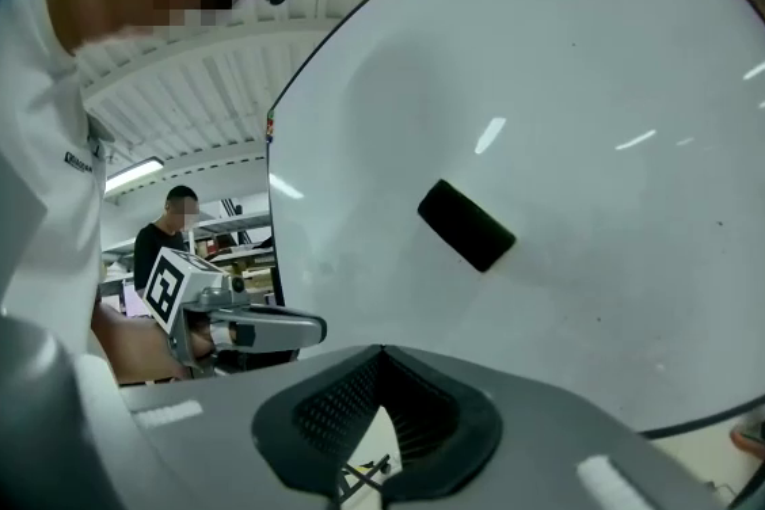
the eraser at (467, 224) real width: 0.061 meters.
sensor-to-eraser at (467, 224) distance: 0.244 meters.
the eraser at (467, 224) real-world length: 0.125 meters.
